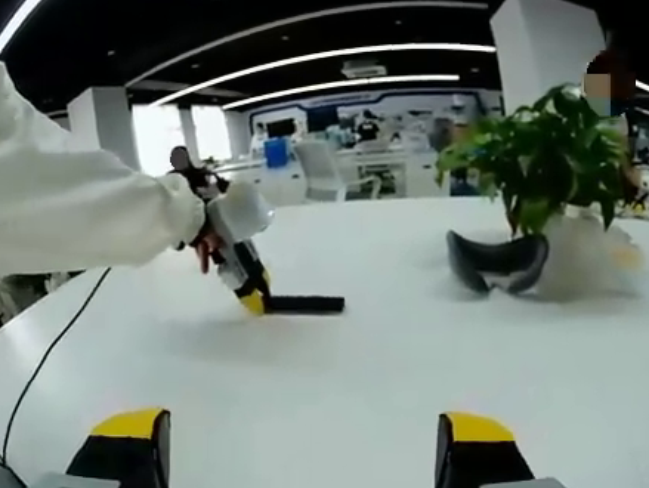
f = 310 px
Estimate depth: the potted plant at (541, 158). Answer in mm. 352 mm
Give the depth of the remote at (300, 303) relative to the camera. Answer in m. 0.454 m
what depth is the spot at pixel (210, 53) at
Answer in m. 3.409 m
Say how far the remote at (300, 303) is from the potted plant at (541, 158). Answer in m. 0.417 m
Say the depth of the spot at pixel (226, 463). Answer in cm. 21.2 cm
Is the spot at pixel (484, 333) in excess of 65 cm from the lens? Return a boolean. false
